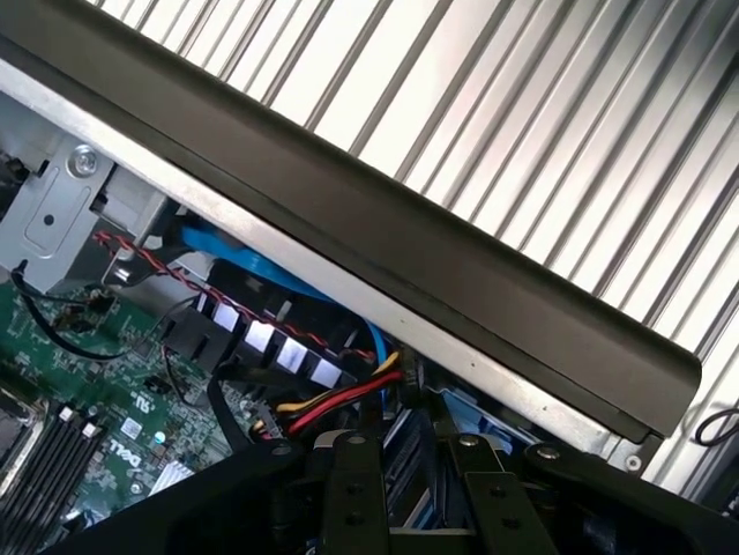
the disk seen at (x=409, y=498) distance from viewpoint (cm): 17.7
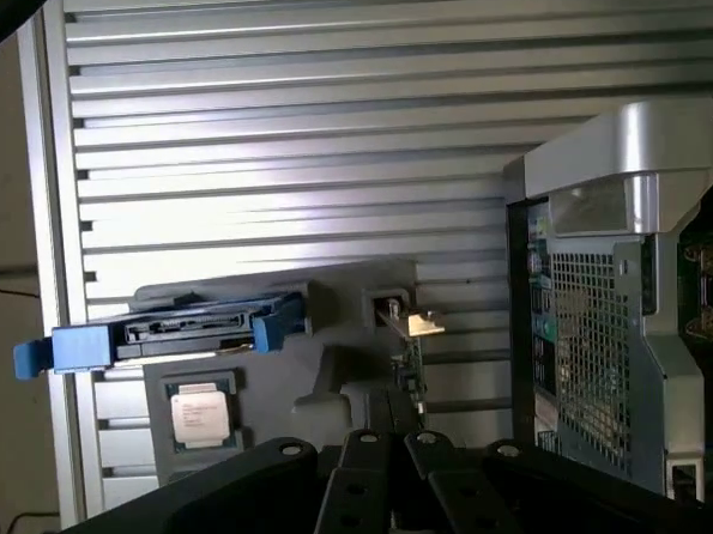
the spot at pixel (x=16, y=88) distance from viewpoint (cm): 127.3
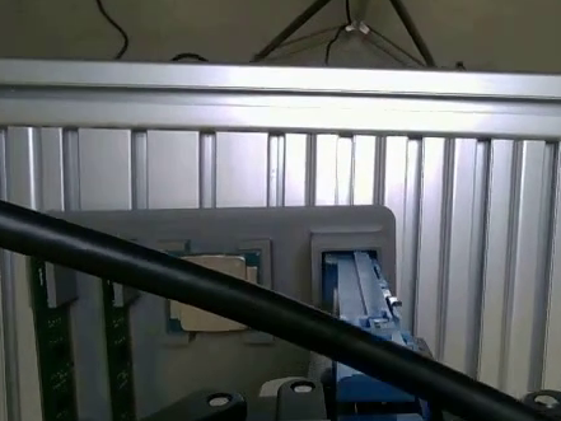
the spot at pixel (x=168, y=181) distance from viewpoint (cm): 29.6
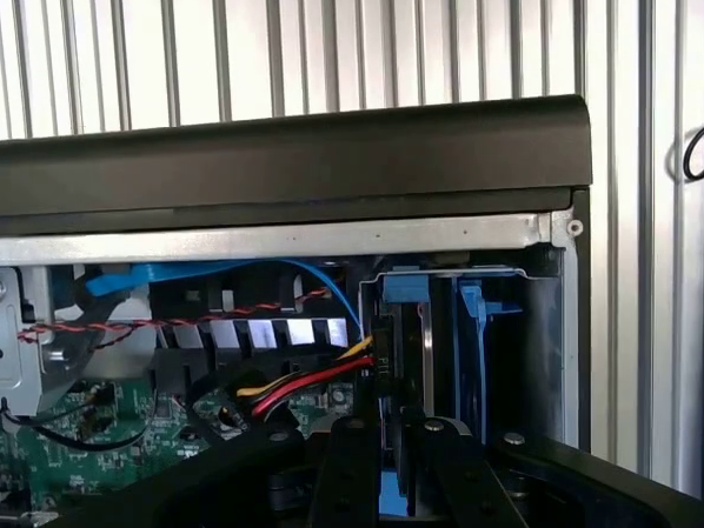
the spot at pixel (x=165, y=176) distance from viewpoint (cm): 16.1
